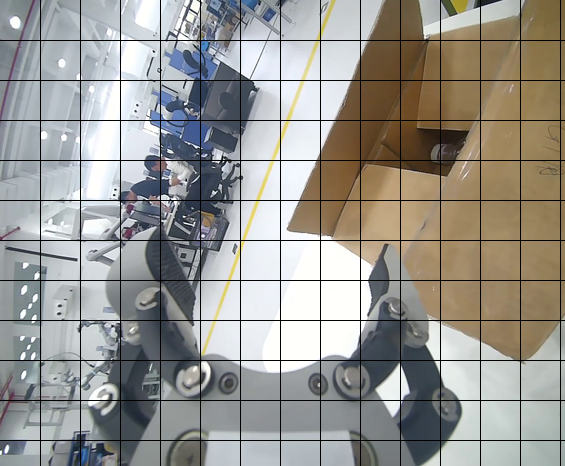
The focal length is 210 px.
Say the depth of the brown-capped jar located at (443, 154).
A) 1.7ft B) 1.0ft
B) 1.0ft
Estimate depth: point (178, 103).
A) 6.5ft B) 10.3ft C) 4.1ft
B) 10.3ft
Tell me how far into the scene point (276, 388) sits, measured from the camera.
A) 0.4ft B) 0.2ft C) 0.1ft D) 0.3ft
B) 0.2ft
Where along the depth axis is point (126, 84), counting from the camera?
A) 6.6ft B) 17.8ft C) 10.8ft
B) 17.8ft
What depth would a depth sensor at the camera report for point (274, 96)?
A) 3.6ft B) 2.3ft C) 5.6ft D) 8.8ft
D) 8.8ft
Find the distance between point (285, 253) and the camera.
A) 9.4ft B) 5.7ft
B) 5.7ft
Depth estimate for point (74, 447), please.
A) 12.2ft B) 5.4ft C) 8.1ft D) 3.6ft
A) 12.2ft
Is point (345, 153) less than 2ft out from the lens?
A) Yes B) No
A) Yes
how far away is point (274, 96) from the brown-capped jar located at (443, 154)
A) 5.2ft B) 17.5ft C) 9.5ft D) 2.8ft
C) 9.5ft
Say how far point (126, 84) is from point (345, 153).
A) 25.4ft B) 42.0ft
A) 25.4ft
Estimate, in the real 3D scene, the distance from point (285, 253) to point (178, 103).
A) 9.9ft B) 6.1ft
A) 9.9ft
